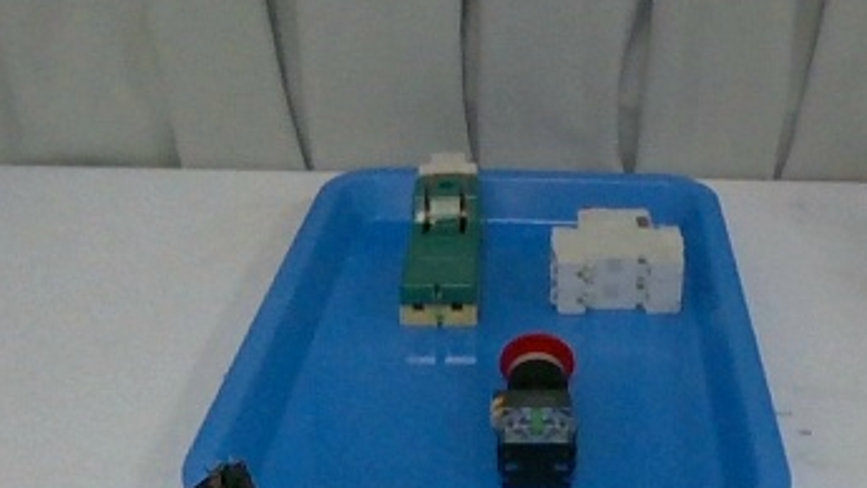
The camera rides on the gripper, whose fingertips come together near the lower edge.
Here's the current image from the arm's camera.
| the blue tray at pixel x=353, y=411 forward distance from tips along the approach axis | 33.1 cm |
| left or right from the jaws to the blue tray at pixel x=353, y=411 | left |
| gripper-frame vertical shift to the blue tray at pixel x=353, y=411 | down: 25.1 cm |
